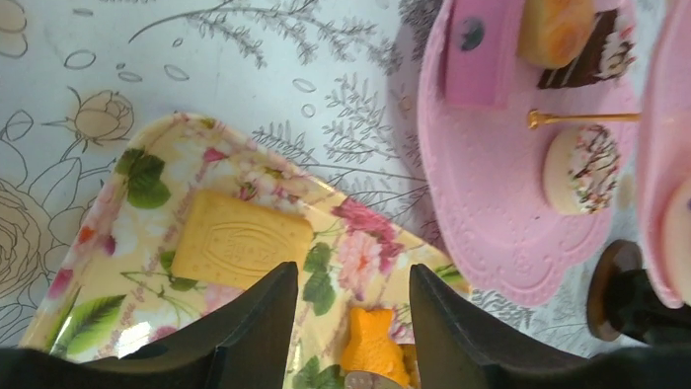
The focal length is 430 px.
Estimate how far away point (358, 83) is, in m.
0.211
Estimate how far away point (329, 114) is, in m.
0.203
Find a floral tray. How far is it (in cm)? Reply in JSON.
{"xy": [118, 303], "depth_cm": 15.7}
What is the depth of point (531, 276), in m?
0.313
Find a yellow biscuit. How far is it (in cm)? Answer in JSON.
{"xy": [240, 236], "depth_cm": 17.3}
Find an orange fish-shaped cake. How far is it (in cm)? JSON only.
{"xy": [371, 354], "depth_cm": 22.6}
